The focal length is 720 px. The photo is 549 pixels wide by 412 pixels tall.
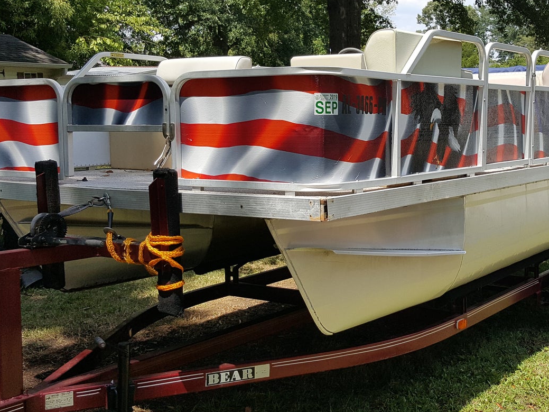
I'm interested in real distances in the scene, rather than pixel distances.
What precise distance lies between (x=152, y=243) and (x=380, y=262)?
4.01ft

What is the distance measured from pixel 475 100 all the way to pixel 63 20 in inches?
836

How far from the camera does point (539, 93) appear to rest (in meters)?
5.34

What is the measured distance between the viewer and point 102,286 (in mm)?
5100

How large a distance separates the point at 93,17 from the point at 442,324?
22.0 m

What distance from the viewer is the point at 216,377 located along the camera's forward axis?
12.5ft

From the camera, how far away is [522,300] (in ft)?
21.5

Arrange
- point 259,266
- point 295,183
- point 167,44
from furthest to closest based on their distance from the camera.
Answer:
point 167,44 → point 259,266 → point 295,183

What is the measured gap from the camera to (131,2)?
82.5 feet

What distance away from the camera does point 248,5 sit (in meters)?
16.8

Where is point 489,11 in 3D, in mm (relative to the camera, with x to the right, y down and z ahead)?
(4229, -3829, 13710)

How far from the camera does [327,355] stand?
3.99 metres

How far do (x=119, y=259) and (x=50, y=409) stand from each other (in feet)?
2.45

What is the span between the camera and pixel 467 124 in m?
4.46

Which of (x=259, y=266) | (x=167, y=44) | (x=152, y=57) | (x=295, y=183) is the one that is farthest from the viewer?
(x=167, y=44)

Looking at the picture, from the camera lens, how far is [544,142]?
5.50m

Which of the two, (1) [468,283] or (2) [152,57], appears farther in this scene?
(2) [152,57]

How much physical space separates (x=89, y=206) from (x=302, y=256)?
3.86 feet

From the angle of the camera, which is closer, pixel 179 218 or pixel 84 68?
pixel 179 218

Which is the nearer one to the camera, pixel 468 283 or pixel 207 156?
pixel 207 156

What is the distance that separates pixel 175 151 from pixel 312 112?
85 centimetres

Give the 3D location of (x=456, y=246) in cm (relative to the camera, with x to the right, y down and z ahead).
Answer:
(110, 25, 427)

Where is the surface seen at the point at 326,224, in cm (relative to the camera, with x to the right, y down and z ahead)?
(27, 9, 362)
